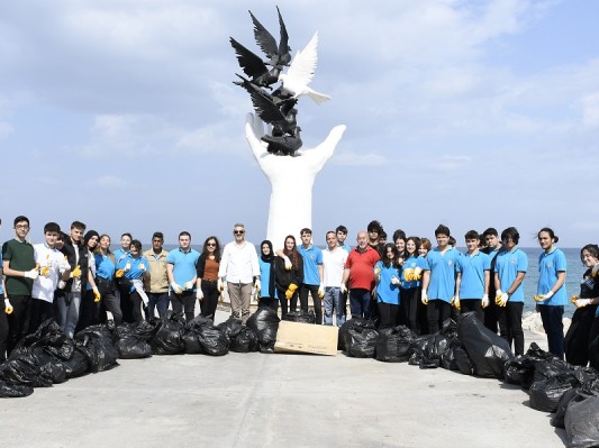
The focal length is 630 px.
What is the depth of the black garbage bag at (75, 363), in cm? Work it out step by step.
Edges: (76, 348), (76, 377)
Real size ≈ 28.3 cm
Size in pixels = 377 - 348 = 29 px
Distance from the camera = focal length · real size / size in pixels = 630 · 28.3 / 29 = 614.8 cm
